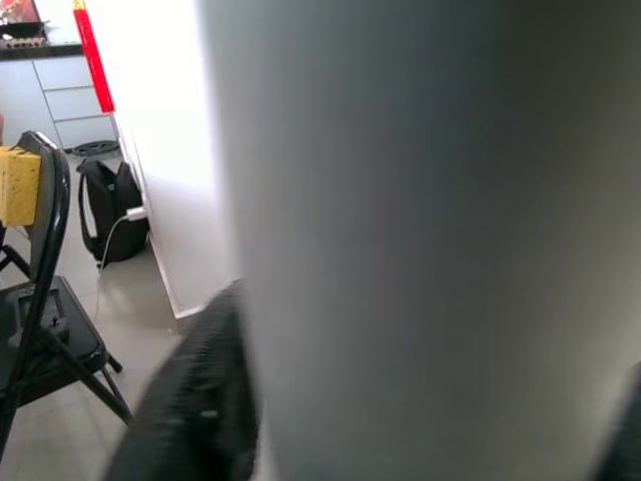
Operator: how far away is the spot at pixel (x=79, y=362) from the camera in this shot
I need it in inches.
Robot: ~29.7 in.
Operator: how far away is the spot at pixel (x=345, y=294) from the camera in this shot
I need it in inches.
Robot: ~2.5 in.
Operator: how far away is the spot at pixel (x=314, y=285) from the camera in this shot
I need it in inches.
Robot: ~2.6 in.
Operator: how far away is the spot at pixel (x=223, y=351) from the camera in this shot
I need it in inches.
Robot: ~2.8 in.
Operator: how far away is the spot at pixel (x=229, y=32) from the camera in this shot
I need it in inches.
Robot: ~2.5 in.
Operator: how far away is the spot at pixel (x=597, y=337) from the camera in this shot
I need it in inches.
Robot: ~2.2 in.
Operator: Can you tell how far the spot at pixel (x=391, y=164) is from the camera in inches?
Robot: ~2.0 in.
